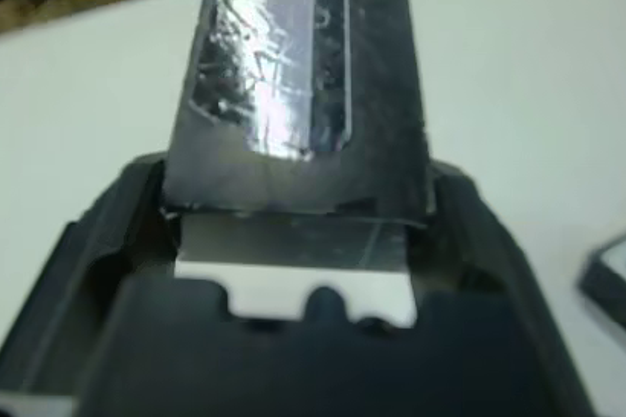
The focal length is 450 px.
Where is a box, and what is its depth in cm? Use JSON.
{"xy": [301, 115], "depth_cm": 9.6}
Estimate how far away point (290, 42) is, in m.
0.106
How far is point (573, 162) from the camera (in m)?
0.236
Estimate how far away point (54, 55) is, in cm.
47.1
